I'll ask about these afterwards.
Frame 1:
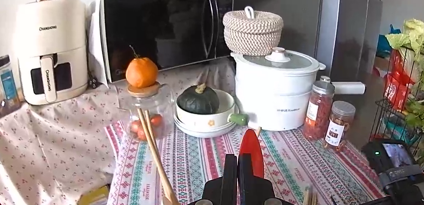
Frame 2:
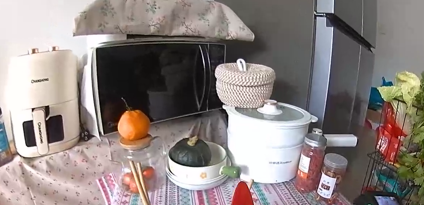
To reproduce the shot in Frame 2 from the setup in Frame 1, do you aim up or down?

Up

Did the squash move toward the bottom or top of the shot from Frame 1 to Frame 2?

Bottom

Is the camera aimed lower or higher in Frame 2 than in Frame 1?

Higher

